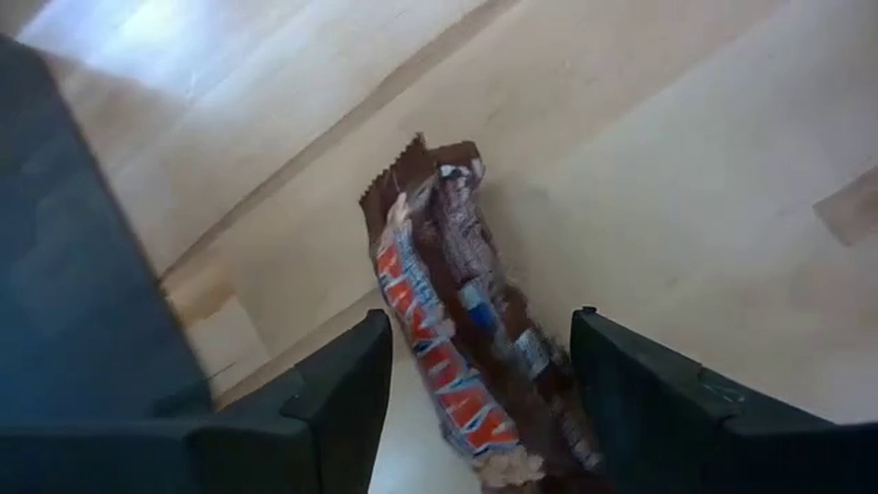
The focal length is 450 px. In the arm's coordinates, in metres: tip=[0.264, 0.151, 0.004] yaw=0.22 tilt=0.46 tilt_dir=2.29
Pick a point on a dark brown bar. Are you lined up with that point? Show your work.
Dark brown bar: pixel (467, 330)
Going straight down, the gripper lands at: (483, 328)
Error right in the image ≈ -0.002 m
Error up in the image ≈ 0.001 m
Image right, in the arm's axes = (cos(yaw), sin(yaw)) = (cos(0.22), sin(0.22)) = (0.976, 0.218)
Image up, in the arm's axes = (-sin(yaw), cos(yaw)) = (-0.218, 0.976)
Move = error right × image right + error up × image up = -0.002 × (0.976, 0.218) + 0.001 × (-0.218, 0.976) = (-0.002, 0.001) m
New position = tip + move = (0.264, 0.151) + (-0.002, 0.001) = (0.262, 0.152) m
Length of the move = √((-0.002)² + 0.001²) = 0.002 m
Lined up (within 0.02 m)? 0.002 < 0.02, so yes
